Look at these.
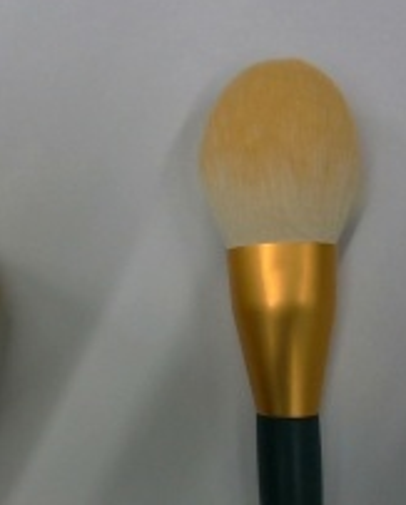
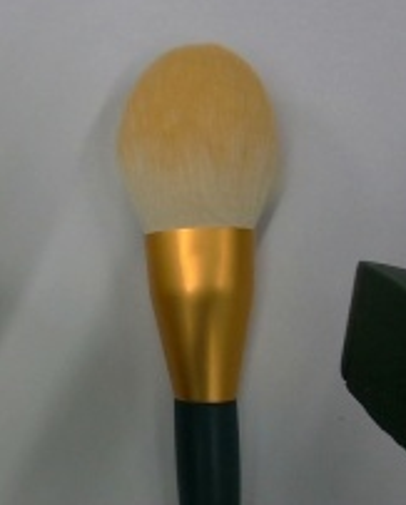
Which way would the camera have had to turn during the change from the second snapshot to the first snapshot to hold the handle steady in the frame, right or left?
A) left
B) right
B
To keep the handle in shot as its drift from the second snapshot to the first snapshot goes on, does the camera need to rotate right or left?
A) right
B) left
A
